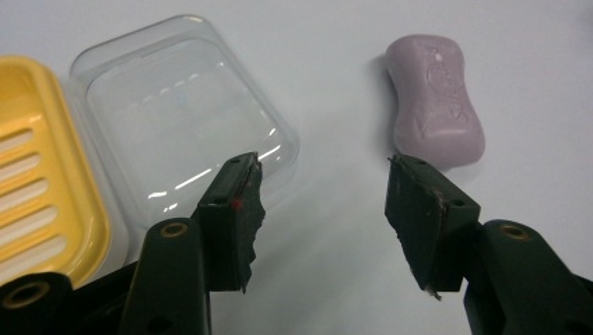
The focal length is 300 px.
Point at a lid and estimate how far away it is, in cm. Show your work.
Position in the image: (175, 112)
Edge pixels: (95, 153), (260, 93)
Size in pixels = √((260 - 95)² + (153 - 93)²) = 176 px
Physical size ≈ 10.5 cm
Distance from the camera = focal length · physical size / size in pixels = 300 · 10.5 / 176 = 17.9 cm
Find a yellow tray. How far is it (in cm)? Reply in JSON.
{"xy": [55, 225], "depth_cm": 15.0}
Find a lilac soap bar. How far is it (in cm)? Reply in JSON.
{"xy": [439, 133], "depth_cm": 16.2}
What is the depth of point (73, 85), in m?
0.19
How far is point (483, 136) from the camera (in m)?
0.17
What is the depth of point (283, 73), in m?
0.21
